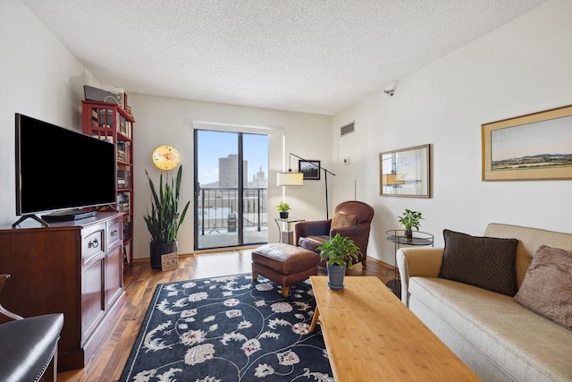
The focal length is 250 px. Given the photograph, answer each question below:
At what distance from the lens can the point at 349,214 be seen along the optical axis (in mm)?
3617

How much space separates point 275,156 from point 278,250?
2286mm

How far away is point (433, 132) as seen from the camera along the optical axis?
9.39 ft

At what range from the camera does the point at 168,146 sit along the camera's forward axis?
12.6 feet

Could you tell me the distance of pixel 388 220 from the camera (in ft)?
11.5

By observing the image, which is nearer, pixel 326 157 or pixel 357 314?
pixel 357 314

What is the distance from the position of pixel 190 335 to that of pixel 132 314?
73 centimetres

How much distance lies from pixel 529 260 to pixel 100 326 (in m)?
3.10

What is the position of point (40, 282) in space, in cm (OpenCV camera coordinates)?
(-148, 55, 148)

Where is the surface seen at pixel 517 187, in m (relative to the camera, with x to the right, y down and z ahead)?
(1.99, -0.03, 2.11)

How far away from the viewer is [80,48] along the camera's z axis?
2.53 m

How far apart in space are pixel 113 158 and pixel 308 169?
3.20m

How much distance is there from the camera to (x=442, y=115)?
9.00 feet

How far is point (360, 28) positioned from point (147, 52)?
2.19 metres

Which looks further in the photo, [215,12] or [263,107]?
[263,107]

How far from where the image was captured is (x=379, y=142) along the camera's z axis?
12.1ft

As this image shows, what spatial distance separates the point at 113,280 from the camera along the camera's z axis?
217cm

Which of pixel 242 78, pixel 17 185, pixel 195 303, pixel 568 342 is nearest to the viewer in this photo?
pixel 568 342

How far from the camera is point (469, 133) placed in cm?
247

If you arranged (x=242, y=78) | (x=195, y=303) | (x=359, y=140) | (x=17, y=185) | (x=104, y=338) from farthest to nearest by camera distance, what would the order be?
(x=359, y=140), (x=242, y=78), (x=195, y=303), (x=104, y=338), (x=17, y=185)

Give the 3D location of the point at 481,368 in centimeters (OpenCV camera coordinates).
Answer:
(101, 92, 127)

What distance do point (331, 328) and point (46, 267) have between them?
1707 mm

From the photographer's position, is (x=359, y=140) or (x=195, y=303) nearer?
(x=195, y=303)
